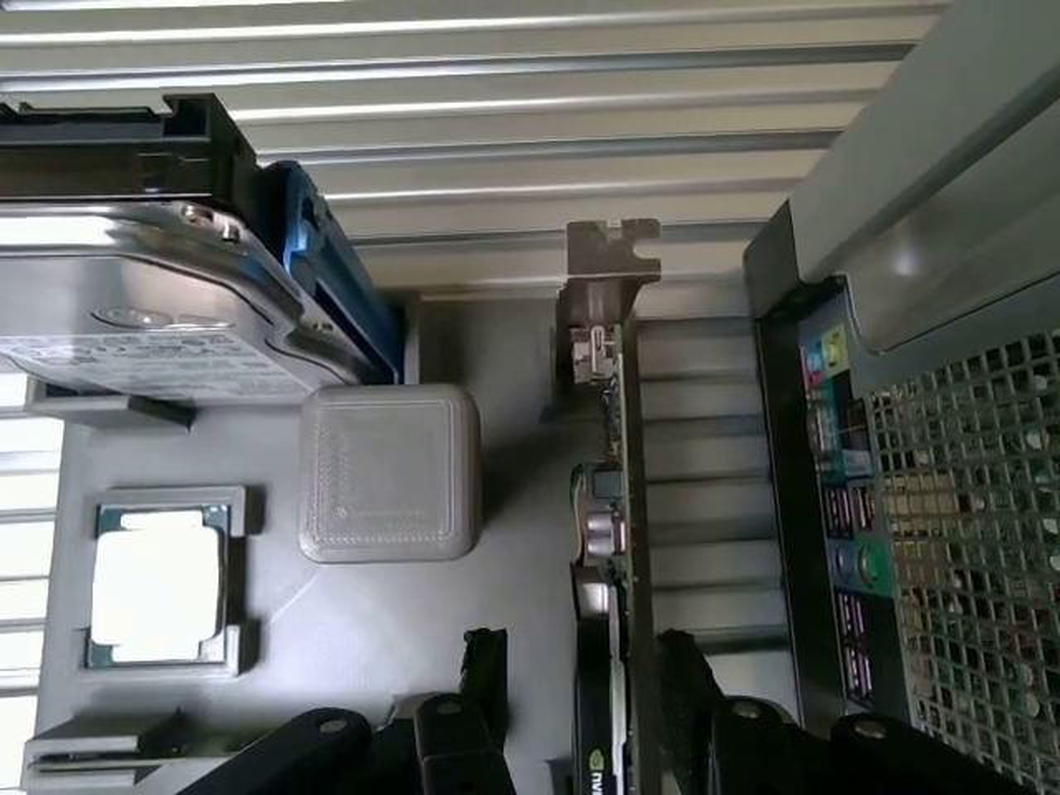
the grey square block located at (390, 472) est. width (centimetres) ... 2.9
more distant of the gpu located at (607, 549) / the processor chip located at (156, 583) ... processor chip
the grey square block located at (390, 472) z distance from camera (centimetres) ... 10.3
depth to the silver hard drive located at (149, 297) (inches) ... 5.1
